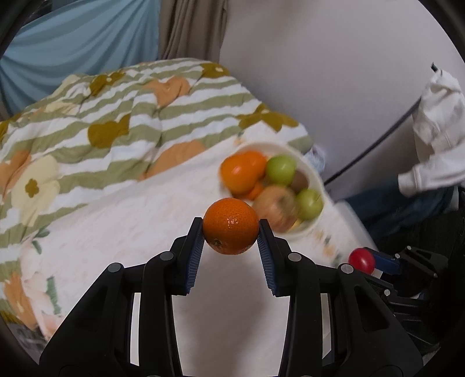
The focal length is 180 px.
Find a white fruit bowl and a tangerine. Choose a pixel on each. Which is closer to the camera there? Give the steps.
White fruit bowl: at (270, 149), depth ~ 36.3 cm
Tangerine: at (230, 220), depth ~ 9.6 cm
Comparison: 9.6 < 36.3
Closer: tangerine
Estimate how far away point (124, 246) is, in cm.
22.0
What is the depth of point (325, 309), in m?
0.217
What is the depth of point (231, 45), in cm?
98.1
